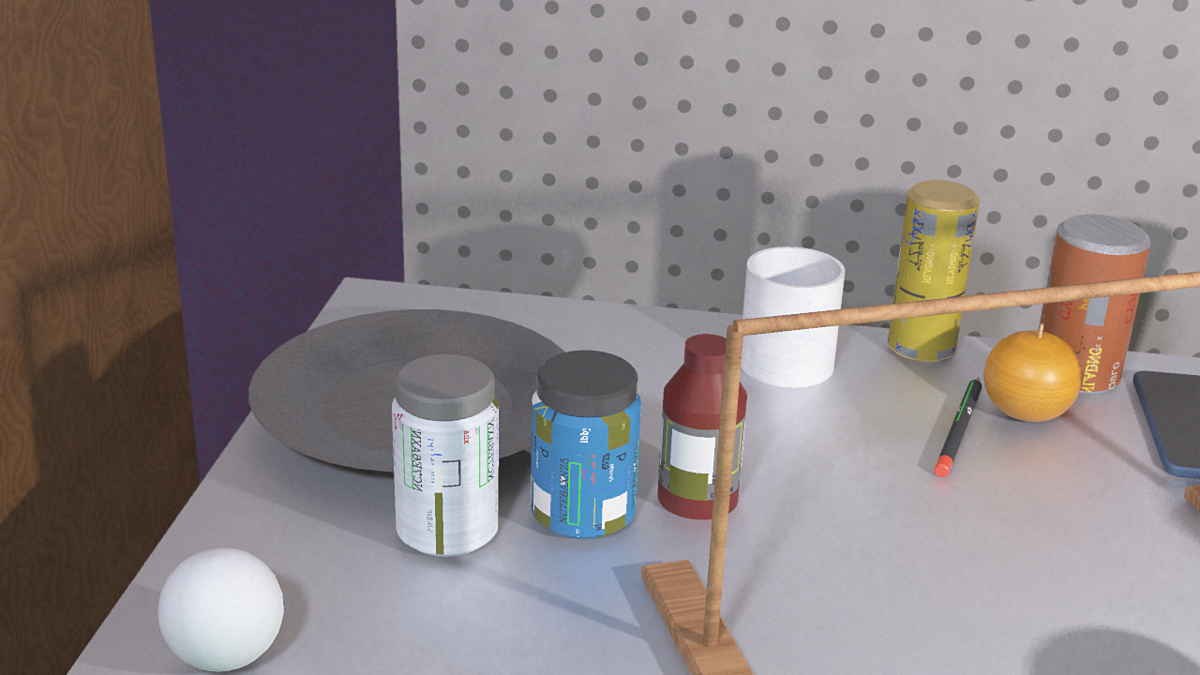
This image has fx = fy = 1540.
1. What's the z-distance of the pen at column 958, row 428 from the camera?
108.1 cm
2. What's the z-distance of the jar at column 585, row 443 from the camera?
92.6 cm
3. What's the z-distance of the spot at column 1121, row 252 from the camera?
109.3 cm
4. What's the z-distance of the spot at column 194, row 186 from the camera?
358.9 cm
5. What's the z-distance of the can at column 1101, row 318 from the camera?
111.7 cm
6. What's the z-distance of the spot at column 847, row 418 from the camera?
110.9 cm
